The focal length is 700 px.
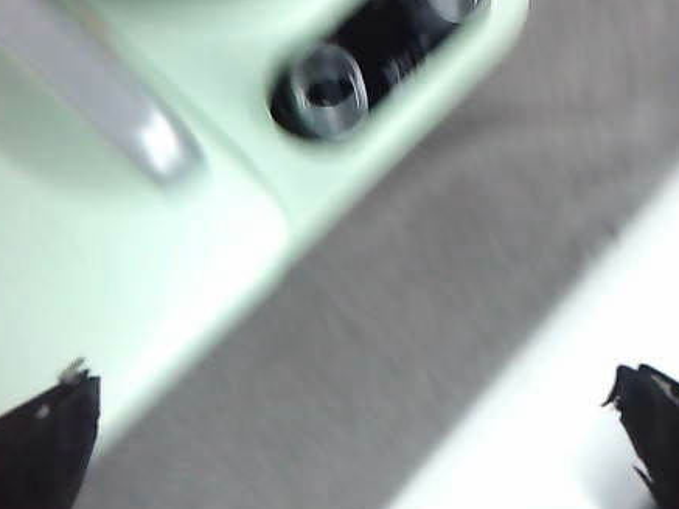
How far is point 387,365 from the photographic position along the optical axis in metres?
0.386

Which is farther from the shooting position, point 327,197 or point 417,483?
point 417,483

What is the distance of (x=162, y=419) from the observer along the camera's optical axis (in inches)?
14.30

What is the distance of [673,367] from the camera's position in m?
0.416

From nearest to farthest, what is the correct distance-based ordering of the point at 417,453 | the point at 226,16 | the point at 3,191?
the point at 3,191, the point at 226,16, the point at 417,453

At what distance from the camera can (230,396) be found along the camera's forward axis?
370 mm

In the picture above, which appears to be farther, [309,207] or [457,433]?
[457,433]

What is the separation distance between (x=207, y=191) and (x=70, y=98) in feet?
0.210

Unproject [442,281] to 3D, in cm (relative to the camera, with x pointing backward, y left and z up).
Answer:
(-39.3, -5.7, -1.5)

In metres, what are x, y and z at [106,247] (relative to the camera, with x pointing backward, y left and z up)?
(-0.278, 0.090, 0.003)

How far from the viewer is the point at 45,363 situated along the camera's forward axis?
27.6 cm

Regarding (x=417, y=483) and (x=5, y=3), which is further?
(x=417, y=483)

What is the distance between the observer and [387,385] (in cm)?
38.5

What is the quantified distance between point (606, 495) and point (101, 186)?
1.051ft

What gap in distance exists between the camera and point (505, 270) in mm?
400

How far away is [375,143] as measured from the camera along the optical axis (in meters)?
0.327

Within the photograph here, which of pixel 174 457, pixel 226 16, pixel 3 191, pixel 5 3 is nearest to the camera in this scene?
pixel 5 3

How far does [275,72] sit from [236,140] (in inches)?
1.52

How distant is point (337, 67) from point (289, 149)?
1.71 inches

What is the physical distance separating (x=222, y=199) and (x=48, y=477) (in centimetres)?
18.6

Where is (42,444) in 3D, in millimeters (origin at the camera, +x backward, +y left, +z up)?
(-105, 43, -27)

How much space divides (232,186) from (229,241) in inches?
0.87

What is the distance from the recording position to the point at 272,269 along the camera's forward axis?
0.292m
